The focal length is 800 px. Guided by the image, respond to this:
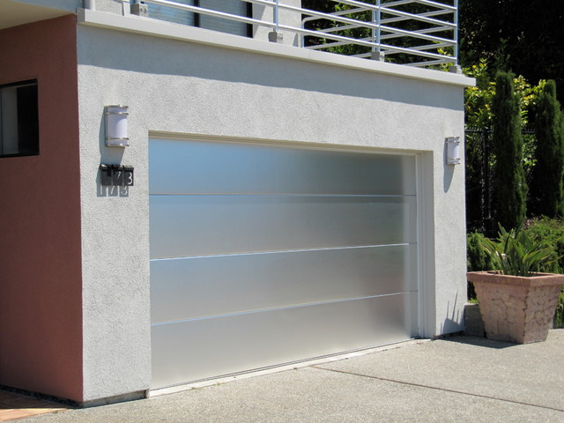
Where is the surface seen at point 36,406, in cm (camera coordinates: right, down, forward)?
(-216, 172, 707)

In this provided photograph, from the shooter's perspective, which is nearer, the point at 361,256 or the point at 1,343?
the point at 1,343

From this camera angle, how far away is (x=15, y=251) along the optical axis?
7.55 m

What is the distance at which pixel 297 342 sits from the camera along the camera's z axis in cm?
920

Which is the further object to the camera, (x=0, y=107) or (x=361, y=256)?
(x=361, y=256)

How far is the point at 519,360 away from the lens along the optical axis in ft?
30.6

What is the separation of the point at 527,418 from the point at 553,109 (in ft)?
29.0

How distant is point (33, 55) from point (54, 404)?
316cm

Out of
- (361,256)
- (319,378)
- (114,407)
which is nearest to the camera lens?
(114,407)

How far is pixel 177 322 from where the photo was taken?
7922mm

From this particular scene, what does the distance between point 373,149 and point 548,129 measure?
5.63 metres

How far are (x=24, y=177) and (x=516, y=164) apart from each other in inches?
348

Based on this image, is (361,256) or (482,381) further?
(361,256)

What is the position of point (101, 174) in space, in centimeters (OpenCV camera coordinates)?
(-160, -32, 712)

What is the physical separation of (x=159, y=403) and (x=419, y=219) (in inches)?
192

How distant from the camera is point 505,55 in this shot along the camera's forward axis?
2181 cm

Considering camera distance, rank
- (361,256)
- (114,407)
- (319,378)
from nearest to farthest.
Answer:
1. (114,407)
2. (319,378)
3. (361,256)

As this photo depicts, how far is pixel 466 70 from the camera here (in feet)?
56.2

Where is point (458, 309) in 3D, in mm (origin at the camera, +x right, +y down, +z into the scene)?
(2412, 1341, 10977)

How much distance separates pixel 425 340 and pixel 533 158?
6.12 m

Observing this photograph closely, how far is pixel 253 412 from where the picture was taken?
22.8 ft

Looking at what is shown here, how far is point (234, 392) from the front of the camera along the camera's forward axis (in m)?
7.70

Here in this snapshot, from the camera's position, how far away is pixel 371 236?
1019 centimetres
